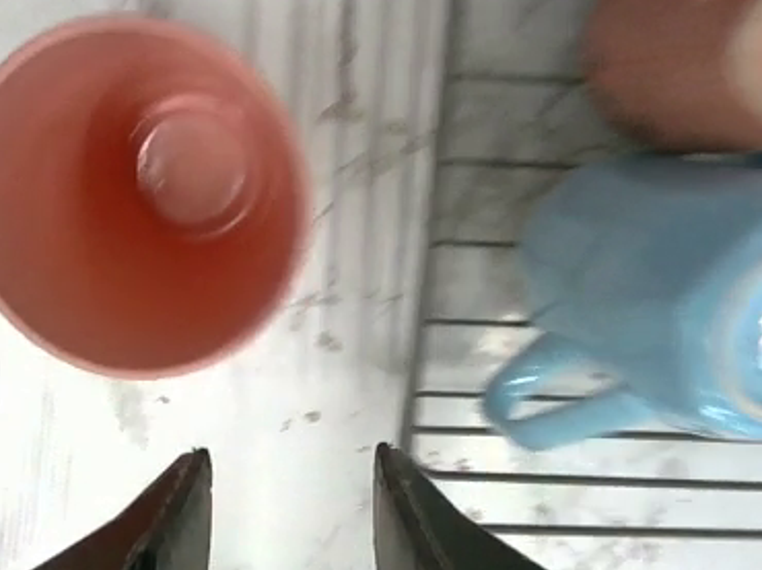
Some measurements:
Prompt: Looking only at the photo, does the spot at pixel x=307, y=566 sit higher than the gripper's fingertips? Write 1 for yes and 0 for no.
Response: 0

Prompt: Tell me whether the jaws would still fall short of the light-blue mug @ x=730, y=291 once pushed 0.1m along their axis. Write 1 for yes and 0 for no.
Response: 0

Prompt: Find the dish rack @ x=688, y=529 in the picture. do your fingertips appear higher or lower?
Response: higher

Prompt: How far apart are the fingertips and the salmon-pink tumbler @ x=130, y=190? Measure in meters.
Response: 0.199m

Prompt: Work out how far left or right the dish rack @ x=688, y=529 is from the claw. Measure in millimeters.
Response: 181mm to the right

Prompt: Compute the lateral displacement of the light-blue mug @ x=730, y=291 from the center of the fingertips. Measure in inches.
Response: 4.2in to the right

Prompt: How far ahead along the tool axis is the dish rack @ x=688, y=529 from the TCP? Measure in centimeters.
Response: 9.7cm

